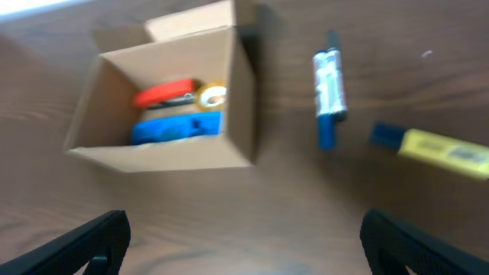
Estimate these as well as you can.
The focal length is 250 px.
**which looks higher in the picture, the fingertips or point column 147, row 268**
the fingertips

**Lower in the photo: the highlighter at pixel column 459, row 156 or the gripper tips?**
the gripper tips

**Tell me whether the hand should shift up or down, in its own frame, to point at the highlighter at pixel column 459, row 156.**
down

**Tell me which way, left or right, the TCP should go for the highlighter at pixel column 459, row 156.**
right

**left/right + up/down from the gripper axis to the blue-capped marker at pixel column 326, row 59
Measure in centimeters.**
right: 10.7; up: 2.9

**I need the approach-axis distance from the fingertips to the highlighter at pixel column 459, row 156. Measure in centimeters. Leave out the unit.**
13.5

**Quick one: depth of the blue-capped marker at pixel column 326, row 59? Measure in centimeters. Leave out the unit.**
32.0

